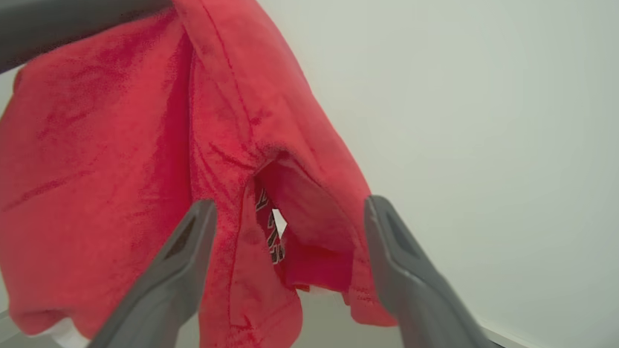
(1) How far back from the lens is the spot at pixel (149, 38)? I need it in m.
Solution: 0.144 meters
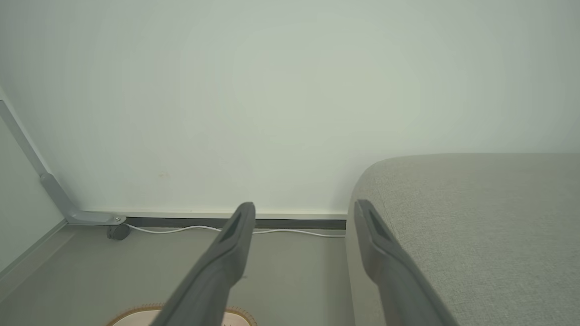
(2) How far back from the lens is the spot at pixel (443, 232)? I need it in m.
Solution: 0.303 meters
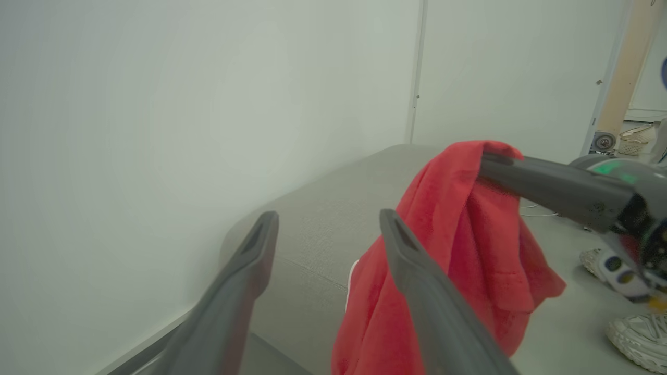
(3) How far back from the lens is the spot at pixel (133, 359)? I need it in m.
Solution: 0.597 meters
